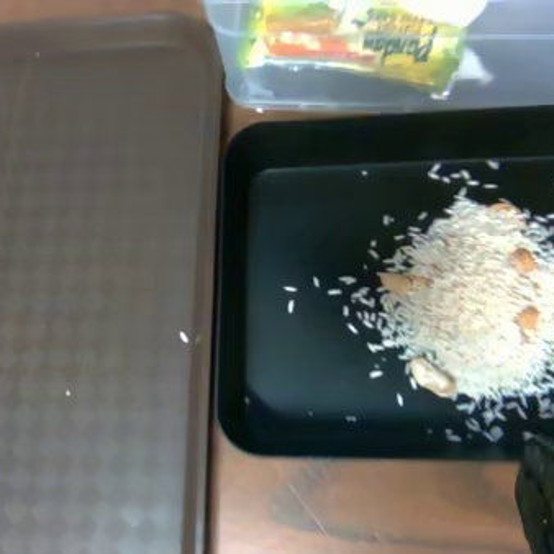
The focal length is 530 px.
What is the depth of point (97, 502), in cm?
30.5
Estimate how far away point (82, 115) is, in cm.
37.6
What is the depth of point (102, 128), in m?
0.371
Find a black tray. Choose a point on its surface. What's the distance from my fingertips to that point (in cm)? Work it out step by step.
Where the fingertips would meet: pixel (242, 488), depth ≈ 9.5 cm
Black tray: pixel (320, 174), depth ≈ 33.7 cm
Forward = object depth - fingertip depth = 33.7 - 9.5 = 24.2 cm
Right of the fingertips ≈ 4.9 cm
Down from the fingertips ≈ -10.9 cm
Straight-line distance = √(forward² + right² + down²) = √(24.2² + 4.9² + (-10.9)²) = 27.0 cm
